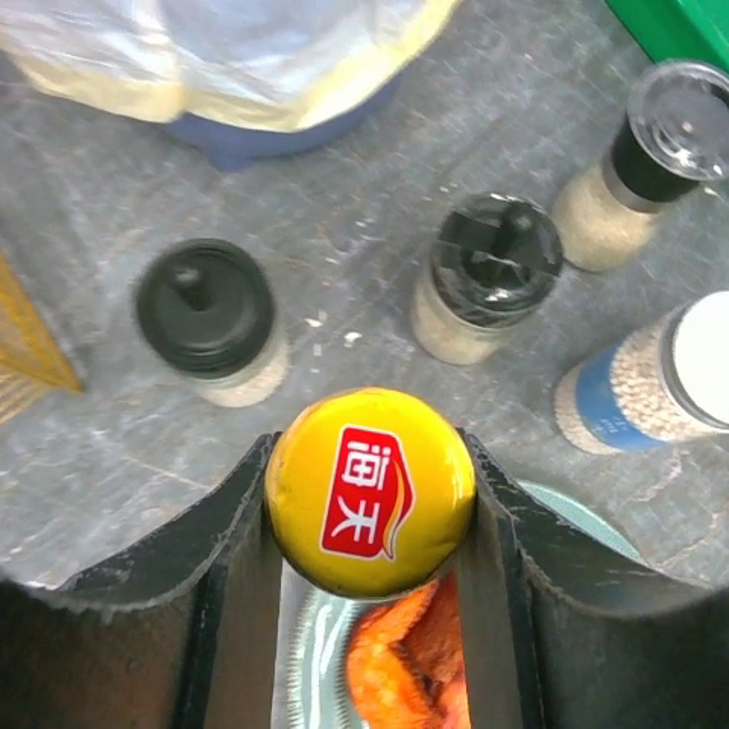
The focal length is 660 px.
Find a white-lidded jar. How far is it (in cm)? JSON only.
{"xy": [700, 378], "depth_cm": 26.2}
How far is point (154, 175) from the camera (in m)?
0.420
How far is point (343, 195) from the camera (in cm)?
42.7
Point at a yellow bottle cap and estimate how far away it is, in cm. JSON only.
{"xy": [369, 477], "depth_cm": 10.4}
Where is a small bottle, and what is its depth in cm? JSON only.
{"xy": [204, 299], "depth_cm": 28.7}
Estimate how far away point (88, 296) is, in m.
0.400
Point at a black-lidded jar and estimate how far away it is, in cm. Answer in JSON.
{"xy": [494, 261], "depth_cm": 30.5}
